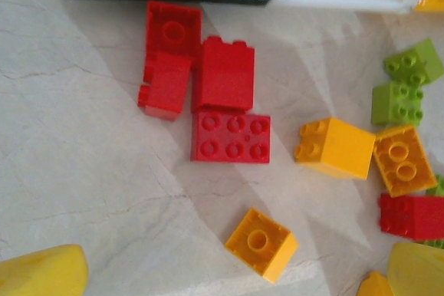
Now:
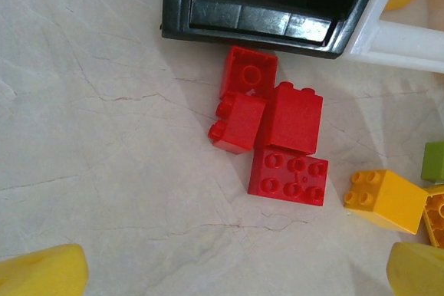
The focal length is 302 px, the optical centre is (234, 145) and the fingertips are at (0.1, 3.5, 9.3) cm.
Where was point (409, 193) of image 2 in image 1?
[356, 139]
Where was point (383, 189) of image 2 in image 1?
[329, 137]
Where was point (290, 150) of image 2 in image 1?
[226, 109]
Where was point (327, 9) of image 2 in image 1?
out of view
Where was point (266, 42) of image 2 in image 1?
out of view
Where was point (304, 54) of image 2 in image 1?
[231, 3]
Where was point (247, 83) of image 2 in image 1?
[170, 41]
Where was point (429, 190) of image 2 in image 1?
[377, 134]
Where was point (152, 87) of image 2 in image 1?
[67, 59]
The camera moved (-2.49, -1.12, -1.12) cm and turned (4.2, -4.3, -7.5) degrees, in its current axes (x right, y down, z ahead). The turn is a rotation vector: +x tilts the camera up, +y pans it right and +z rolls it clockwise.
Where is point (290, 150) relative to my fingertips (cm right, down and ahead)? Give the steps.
Match in image 1: (226, 109)
Lens distortion: small
With the camera's turn undone = (226, 109) rotated by (-4.2, 4.3, 7.5) degrees = (252, 132)
Shift in x = 252 - 290 = -38 px
Pixels from centre = 252 - 234 = 18 px
Depth = (focal length * move right - pixels from centre * move ahead) / shift = (302 * (-2.49) - 18 * (-1.12)) / (-38) = (-751.98 - (-20.16)) / (-38) = -731.82 / (-38) = 19.3 cm
Right of the camera = (x - centre x) * depth / focal length = (290 - 234) * 19.3 / 302 = 3.6 cm
Down from the camera = (y - centre y) * depth / focal length = (150 - 145) * 19.3 / 302 = 0.3 cm
Offset = (right, down, depth) - fingertips = (3.6, 0.3, 19.3) - (0.1, 3.5, 9.3) = (3.5, -3.2, 10.0) cm
Between the fingers? no
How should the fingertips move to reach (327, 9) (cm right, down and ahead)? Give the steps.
Match in image 1: out of view, so can't triangulate
Depth by eye ≈ 20.3 cm
Right of the camera ≈ 6.4 cm
Down from the camera ≈ -9.3 cm
Offset = (right, down, depth) - fingertips = (6.4, -9.3, 20.3) - (0.1, 3.5, 9.3) = (6.3, -12.8, 11.0) cm
Between the fingers? no
